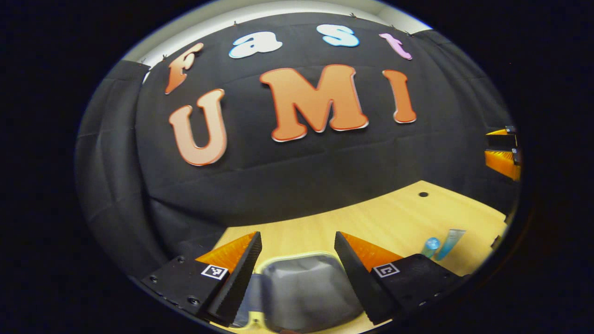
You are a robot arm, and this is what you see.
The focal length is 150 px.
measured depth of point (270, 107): 53 centimetres
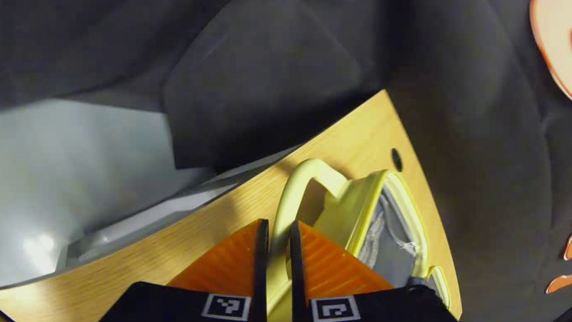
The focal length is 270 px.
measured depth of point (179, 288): 8 centimetres
